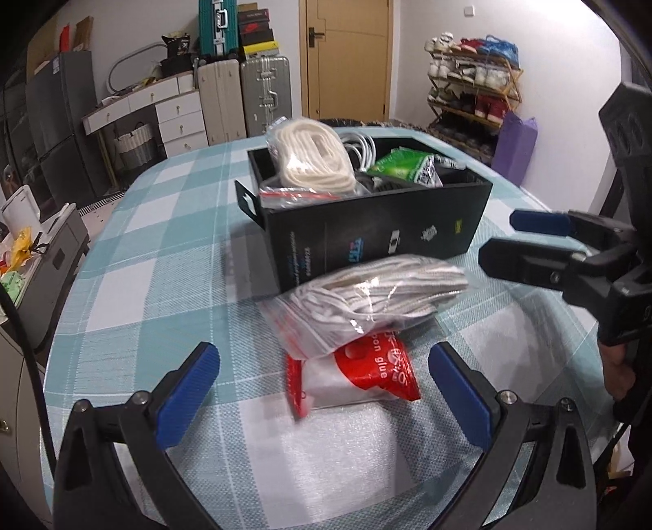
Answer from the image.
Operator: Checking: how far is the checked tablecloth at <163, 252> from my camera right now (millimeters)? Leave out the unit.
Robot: 212
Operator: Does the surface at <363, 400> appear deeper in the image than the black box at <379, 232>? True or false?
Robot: False
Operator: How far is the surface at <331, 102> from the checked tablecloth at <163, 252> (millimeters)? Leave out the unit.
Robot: 2422
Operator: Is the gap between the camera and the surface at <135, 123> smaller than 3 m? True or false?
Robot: True
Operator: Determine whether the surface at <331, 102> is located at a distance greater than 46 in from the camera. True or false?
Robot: True
